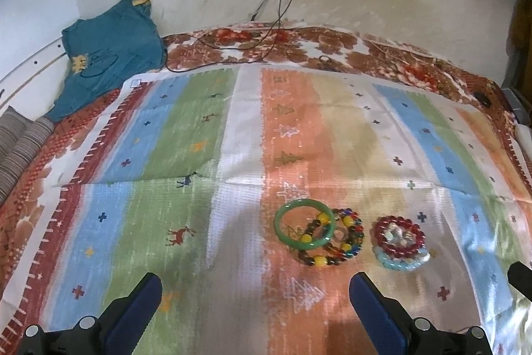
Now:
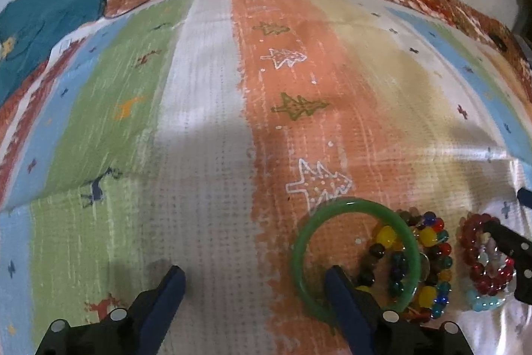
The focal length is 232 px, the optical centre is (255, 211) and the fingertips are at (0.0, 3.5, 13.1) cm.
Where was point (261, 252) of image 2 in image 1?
[261, 216]
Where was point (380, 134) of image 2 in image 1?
[328, 173]
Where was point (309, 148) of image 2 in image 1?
[290, 177]
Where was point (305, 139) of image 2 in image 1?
[288, 173]
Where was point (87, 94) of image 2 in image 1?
[169, 131]
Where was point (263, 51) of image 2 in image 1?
[276, 126]
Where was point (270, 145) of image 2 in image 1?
[271, 174]
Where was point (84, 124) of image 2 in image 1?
[170, 148]
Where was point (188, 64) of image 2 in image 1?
[235, 129]
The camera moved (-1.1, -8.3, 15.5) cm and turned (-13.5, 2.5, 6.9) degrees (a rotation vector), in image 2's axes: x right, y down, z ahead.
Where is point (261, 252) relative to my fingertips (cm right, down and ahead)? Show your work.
In image 1: (261, 216)
Lens distortion: small
Corrected for the turn = (261, 216) rotated by (13.5, -2.5, -6.9) degrees = (248, 161)
Shift in y = 161 − 252 = -91 px
Pixels from centre = 161 − 211 = -50 px
Depth = (focal length × move down − pixels from centre × move ahead) / shift = (232 × (-8.3) − (-50) × 15.5) / (-91) = (-1925.6 − (-775)) / (-91) = -1150.6 / (-91) = 12.6 cm
Right of the camera = (x − centre x) × depth / focal length = (261 − 255) × 12.6 / 232 = 0.3 cm
Down from the camera = (y − centre y) × depth / focal length = (252 − 211) × 12.6 / 232 = 2.2 cm
Offset = (right, down, depth) − fingertips = (0.3, 2.2, 12.6) − (0.0, 3.5, 13.1) = (0.3, -1.3, -0.5) cm
Would the fingertips close on that exact spot? maybe
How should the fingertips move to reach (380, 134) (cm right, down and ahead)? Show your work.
In image 1: (328, 173)
Lens distortion: too large to triangulate
Estimated depth ≈ 14.5 cm
Right of the camera ≈ 9.2 cm
Down from the camera ≈ -5.6 cm
Offset = (right, down, depth) − fingertips = (9.2, -5.6, 14.5) − (0.0, 3.5, 13.1) = (9.2, -9.1, 1.4) cm
Would the fingertips close on that exact spot? no
